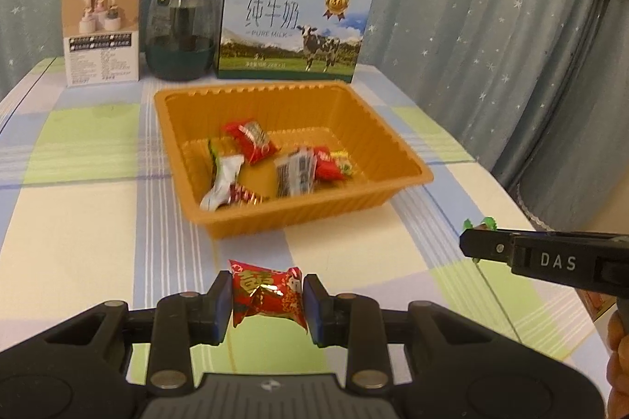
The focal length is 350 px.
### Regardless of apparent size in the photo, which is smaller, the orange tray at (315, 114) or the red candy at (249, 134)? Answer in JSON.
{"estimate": "red candy"}

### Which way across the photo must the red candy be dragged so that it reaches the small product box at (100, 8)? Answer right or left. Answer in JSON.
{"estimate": "left"}

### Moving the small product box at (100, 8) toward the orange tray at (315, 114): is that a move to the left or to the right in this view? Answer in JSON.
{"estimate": "right"}

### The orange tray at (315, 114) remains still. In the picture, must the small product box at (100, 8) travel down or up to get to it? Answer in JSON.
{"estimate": "down"}

